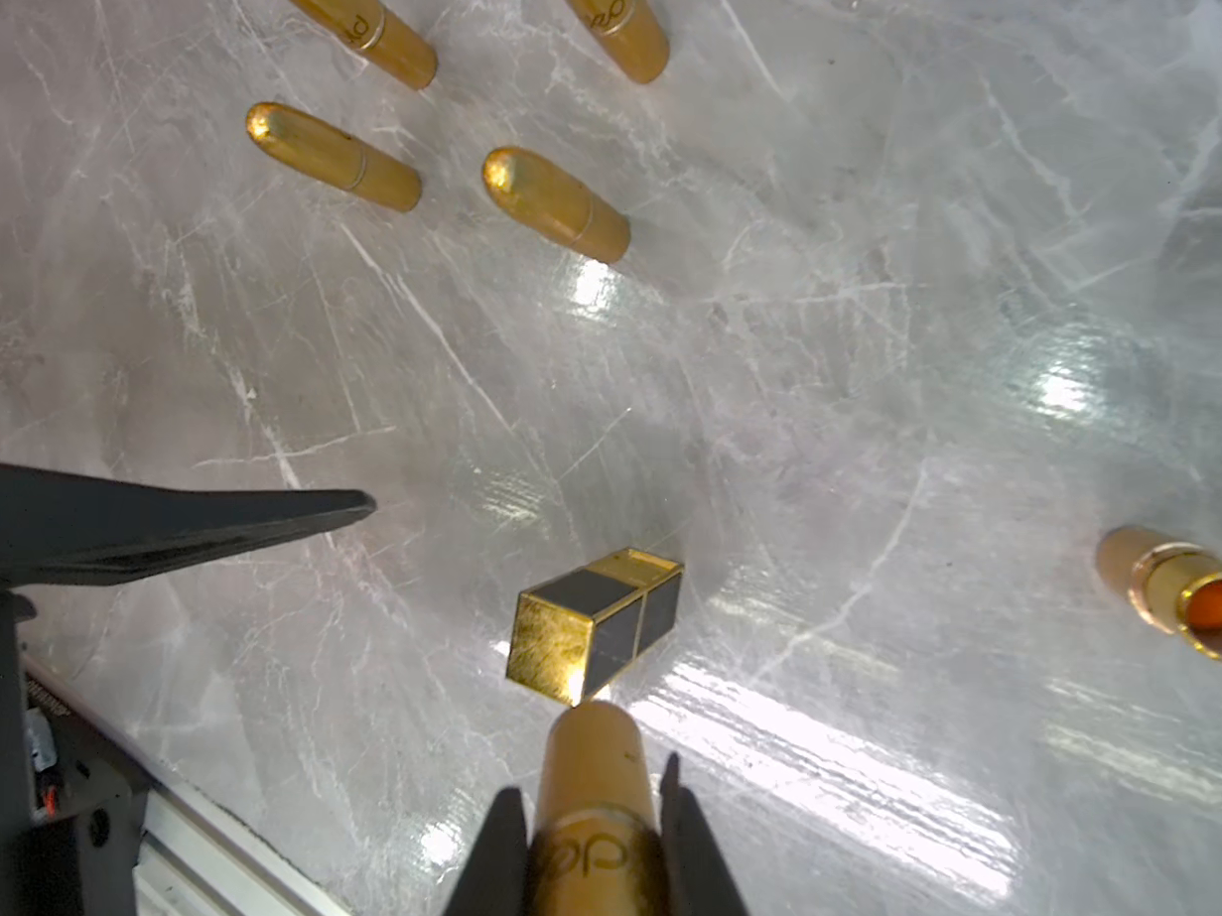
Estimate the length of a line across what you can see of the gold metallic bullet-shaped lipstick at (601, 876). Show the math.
Physical span ~ 1.6 cm
Opposite edges: (531, 876), (666, 876)
Span in the image = 666 - 531 = 135 px
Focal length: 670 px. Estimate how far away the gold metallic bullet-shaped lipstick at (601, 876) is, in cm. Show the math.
Distance from the camera = focal length * physical span / span in the image = 670 * 1.6 / 135 = 7.9 cm
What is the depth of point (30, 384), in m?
0.418
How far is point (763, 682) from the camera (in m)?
0.223
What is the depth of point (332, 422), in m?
0.307
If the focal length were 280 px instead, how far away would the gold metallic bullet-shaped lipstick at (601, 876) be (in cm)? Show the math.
Distance from the camera = focal length * physical span / span in the image = 280 * 1.6 / 135 = 3.3 cm
